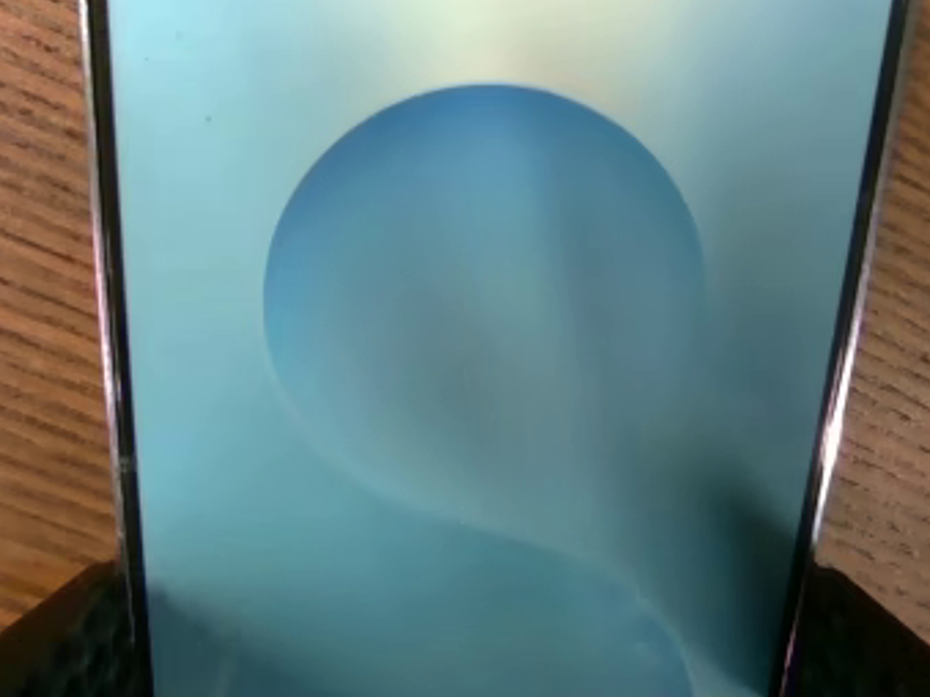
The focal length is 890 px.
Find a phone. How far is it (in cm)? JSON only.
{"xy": [495, 39], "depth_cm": 7.1}
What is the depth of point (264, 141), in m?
0.073
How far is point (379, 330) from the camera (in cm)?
7.8
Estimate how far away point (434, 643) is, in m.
0.088
